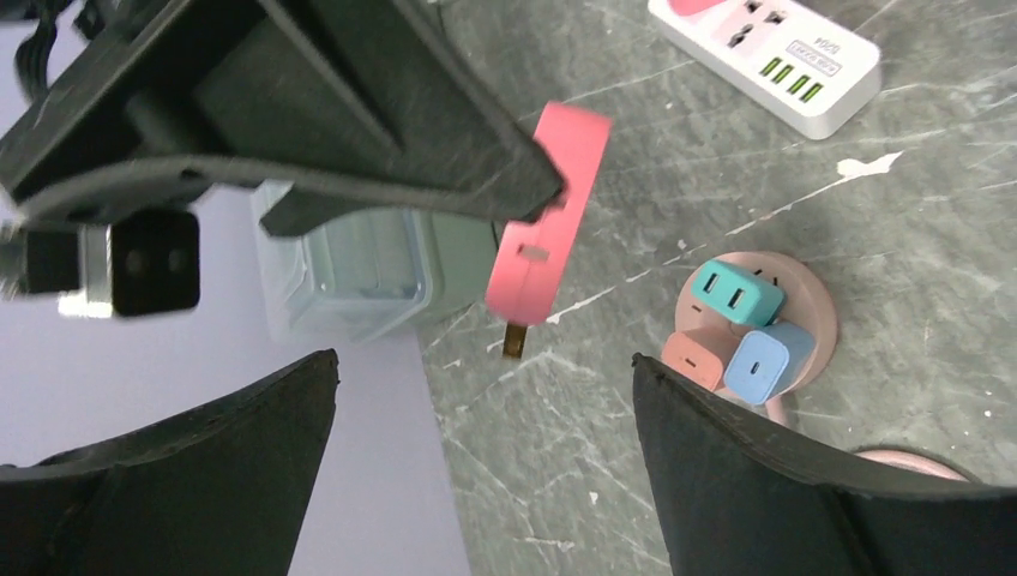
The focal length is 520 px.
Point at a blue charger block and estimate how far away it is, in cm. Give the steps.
Location: (775, 348)
Edge pixels: (741, 343), (794, 377)
Size in pixels = √((794 - 741)² + (377 - 343)²) = 63 px
Physical size ≈ 3.7 cm
Depth = focal length · physical size / size in pixels = 520 · 3.7 / 63 = 30.5 cm
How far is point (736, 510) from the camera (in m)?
0.080
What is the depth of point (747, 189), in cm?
36.8
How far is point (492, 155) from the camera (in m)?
0.113
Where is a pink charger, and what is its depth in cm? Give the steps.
Location: (573, 131)
Edge pixels: (513, 222), (573, 242)
Size in pixels = √((573 - 513)² + (242 - 222)²) = 63 px
Physical size ≈ 1.5 cm
Depth = focal length · physical size / size in pixels = 520 · 1.5 / 63 = 12.4 cm
